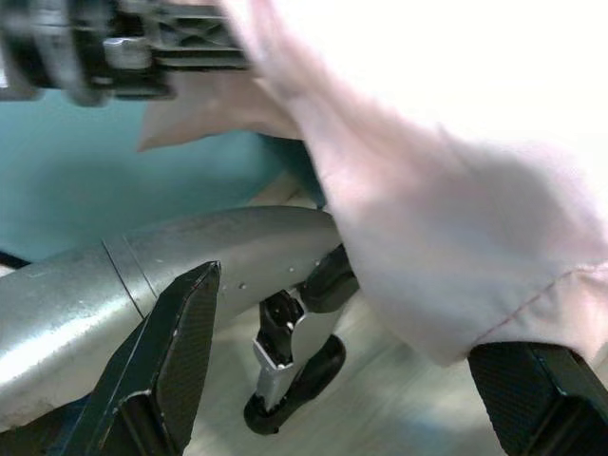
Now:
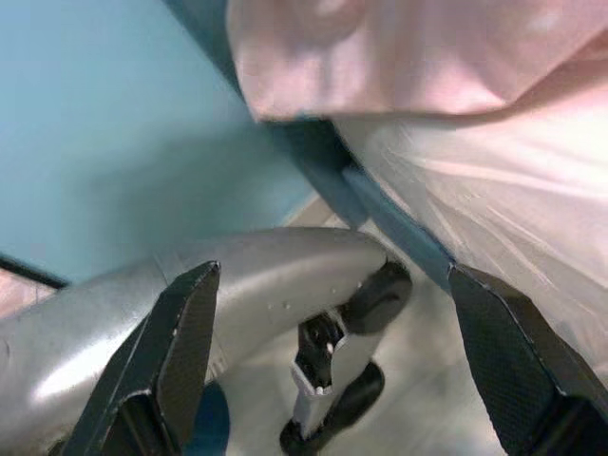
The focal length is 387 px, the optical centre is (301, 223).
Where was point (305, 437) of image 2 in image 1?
[268, 410]
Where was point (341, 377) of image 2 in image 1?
[302, 353]
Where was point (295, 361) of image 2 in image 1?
[257, 339]
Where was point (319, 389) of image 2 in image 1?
[281, 366]
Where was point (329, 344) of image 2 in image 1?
[289, 322]
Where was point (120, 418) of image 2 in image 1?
on the gripper
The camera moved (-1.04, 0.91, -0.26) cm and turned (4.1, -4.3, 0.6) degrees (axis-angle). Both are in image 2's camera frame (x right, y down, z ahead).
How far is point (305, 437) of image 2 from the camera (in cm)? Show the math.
Match in image 1: (268, 410)
Lens distortion: small
Without the rotation = (268, 410) rotated by (-4.1, 4.3, -0.6) degrees = (299, 445)
Parallax in y = 445 − 437 = 8 px, too small to triangulate
Estimated depth ≈ 62.2 cm
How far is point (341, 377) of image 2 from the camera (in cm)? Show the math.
Match in image 1: (302, 353)
Lens distortion: small
Without the rotation = (302, 353) rotated by (-4.1, 4.3, -0.6) degrees = (333, 385)
Parallax in x = 333 − 341 = -8 px, too small to triangulate
Estimated depth ≈ 46.1 cm
